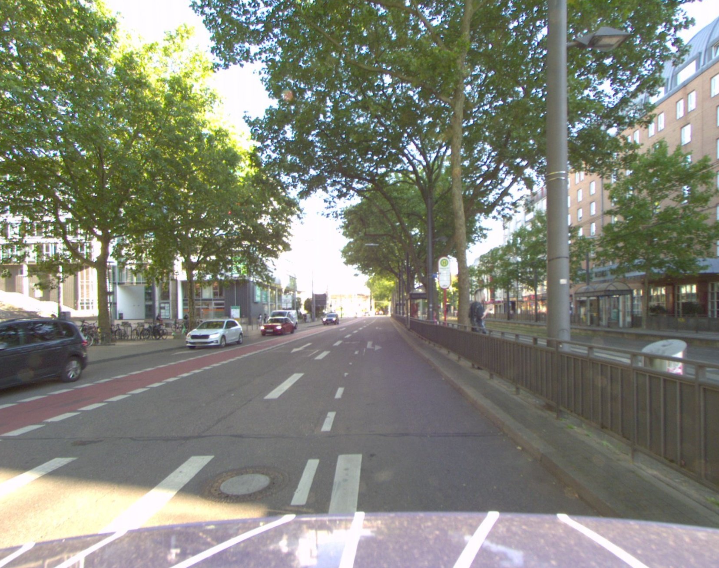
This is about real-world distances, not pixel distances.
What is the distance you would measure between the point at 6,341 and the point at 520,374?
1018 centimetres

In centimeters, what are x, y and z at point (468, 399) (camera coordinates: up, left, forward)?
(-199, -186, 662)

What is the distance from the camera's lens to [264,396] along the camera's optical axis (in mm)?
7956

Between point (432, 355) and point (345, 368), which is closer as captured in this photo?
point (345, 368)

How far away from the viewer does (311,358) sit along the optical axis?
1449cm

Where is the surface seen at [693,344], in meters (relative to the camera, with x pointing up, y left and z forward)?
(-2.62, -14.22, 16.68)

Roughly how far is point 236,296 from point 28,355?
171ft

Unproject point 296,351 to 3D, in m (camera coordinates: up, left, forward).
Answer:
(-3.06, 2.82, 17.53)

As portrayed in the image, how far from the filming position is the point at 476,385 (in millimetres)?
7690

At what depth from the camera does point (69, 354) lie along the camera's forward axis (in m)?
9.64

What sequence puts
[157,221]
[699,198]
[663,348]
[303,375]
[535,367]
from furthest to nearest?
[699,198], [157,221], [663,348], [303,375], [535,367]

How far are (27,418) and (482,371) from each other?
8.54 meters

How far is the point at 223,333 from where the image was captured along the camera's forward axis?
1967cm

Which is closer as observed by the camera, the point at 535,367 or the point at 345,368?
the point at 535,367

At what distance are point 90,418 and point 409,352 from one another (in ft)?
35.7

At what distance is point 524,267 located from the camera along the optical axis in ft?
148

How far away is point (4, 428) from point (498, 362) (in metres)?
8.24

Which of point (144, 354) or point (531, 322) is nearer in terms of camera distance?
point (144, 354)

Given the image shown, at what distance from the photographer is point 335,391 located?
823 centimetres

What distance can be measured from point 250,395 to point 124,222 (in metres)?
14.6

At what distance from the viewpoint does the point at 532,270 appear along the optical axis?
149 ft

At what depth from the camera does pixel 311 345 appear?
2036 centimetres

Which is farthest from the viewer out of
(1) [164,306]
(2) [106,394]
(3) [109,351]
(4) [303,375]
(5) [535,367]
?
(1) [164,306]
